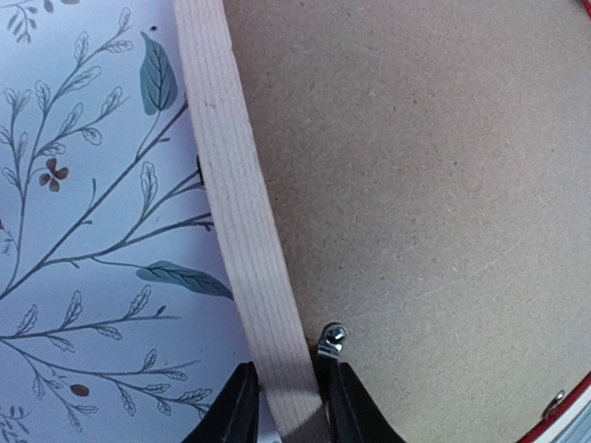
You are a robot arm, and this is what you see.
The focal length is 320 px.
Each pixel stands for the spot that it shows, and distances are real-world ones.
So how far is the spot at pixel (244,413) from the spot at pixel (523,166)?
Answer:
14.3 cm.
Which of the spot at pixel (125,51) and the spot at pixel (560,289) is at the greater distance from the camera?
Answer:
The spot at pixel (560,289).
Depth comparison between the spot at pixel (411,335) and the spot at pixel (244,413): which is farther?
Answer:
The spot at pixel (411,335).
From this vantage point, how far off is the spot at pixel (523,166)?
Answer:
11.3 cm.
Say which is nearer to the lens: the spot at pixel (192,65) or the spot at pixel (435,36).
Answer:
The spot at pixel (192,65).
